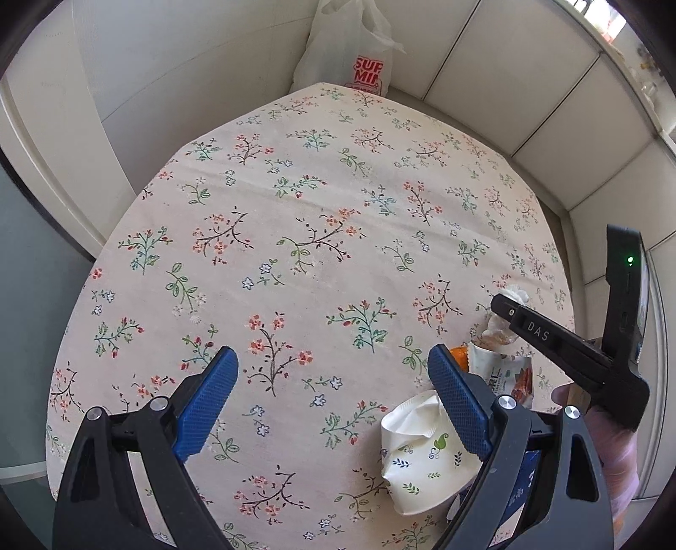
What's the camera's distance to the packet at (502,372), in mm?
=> 178 mm
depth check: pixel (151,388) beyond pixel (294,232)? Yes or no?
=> no
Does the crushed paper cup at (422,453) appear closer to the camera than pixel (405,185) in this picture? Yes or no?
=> yes
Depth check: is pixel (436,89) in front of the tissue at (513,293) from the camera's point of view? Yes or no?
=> no
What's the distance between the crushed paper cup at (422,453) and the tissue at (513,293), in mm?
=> 165 mm
